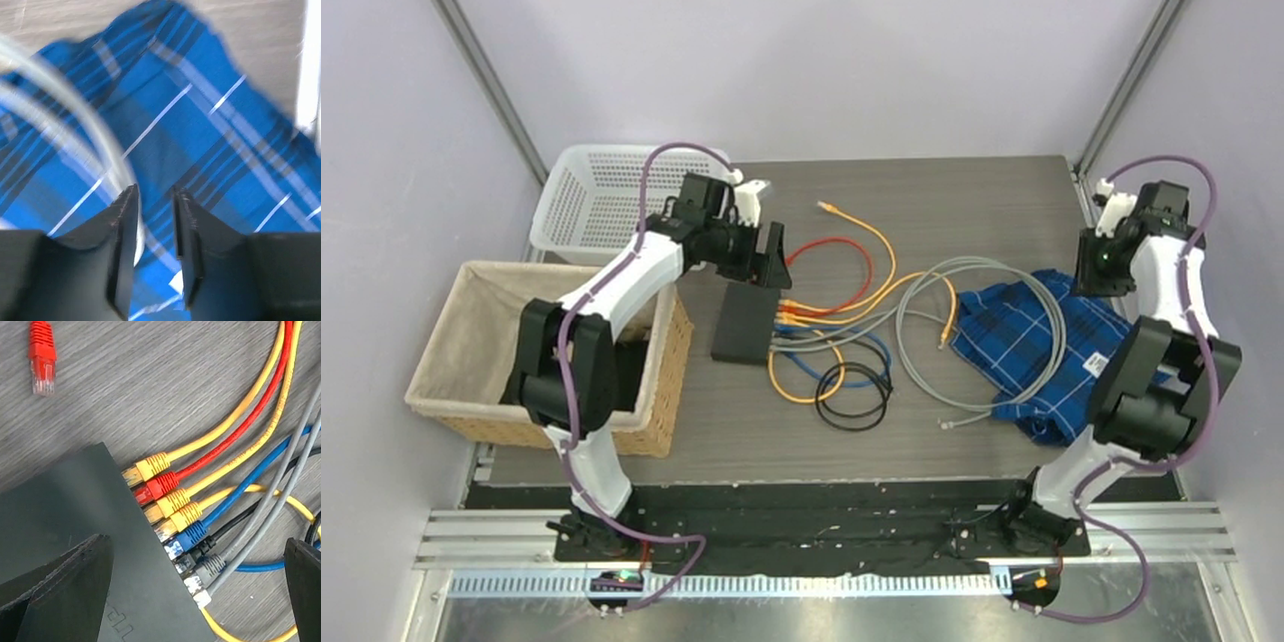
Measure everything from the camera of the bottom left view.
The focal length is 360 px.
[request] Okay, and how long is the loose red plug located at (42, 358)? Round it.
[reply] 0.04 m
